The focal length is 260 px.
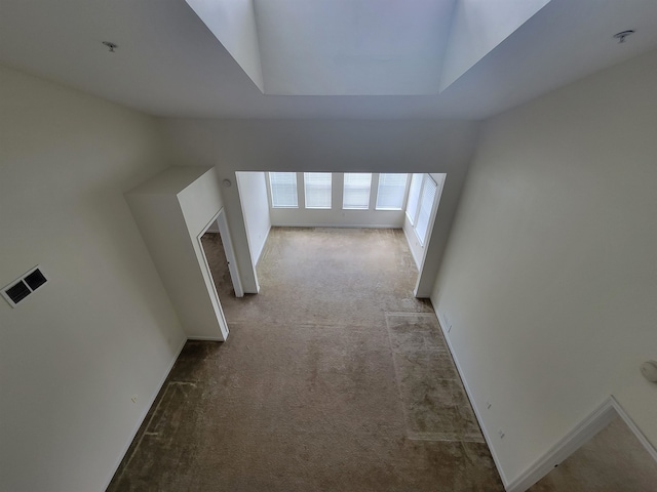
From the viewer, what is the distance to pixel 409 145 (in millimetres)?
3391

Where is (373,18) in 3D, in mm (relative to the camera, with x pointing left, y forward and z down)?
(-323, 1874, -1647)

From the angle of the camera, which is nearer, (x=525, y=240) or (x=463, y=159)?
(x=525, y=240)

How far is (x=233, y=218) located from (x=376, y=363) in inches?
121

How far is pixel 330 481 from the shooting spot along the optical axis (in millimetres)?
2643

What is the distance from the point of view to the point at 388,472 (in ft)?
8.88

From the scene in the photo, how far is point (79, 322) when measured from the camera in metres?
2.23

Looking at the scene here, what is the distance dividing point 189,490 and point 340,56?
13.9 ft

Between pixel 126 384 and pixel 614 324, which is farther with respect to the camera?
pixel 126 384

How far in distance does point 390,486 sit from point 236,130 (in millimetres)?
4359

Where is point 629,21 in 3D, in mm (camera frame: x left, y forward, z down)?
(-1225, 1052, -916)

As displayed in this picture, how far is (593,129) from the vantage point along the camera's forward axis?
1.74 metres

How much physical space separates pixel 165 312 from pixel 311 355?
83.2 inches

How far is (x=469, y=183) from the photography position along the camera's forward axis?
353 centimetres

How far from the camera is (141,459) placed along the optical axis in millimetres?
2775

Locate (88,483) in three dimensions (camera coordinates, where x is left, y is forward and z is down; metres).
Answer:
(2.20, 2.37, 2.18)

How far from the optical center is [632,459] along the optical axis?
271cm

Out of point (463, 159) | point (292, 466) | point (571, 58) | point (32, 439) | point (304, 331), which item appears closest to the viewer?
point (571, 58)

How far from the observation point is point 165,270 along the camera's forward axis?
326 centimetres

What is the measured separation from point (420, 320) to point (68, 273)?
450cm

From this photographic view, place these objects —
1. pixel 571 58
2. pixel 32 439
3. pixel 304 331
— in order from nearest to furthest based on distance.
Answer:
pixel 571 58, pixel 32 439, pixel 304 331

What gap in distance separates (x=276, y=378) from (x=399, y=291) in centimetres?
273

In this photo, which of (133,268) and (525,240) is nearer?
(525,240)
